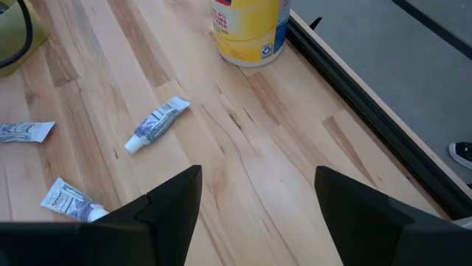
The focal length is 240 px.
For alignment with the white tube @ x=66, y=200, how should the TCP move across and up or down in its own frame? Left by 0.214 m, down by 0.119 m.
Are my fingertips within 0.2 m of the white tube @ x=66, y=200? No.
